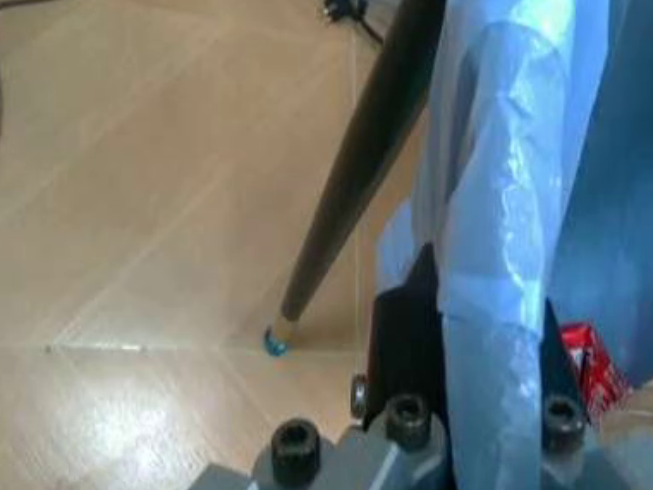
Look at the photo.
1. is the camera less than 400 mm away from pixel (298,377)
(Y/N)
N
2. From the camera's point of view, is pixel (303,11) or pixel (6,360) farther away?
pixel (303,11)
3. What's the straight distance from pixel (36,207) over to pixel (114,239)?
approximately 96 mm
4. What depth would a depth sensor at the camera report for pixel (36,207)?
approximately 771 mm
5. please estimate depth for pixel (114,239)
approximately 777 mm
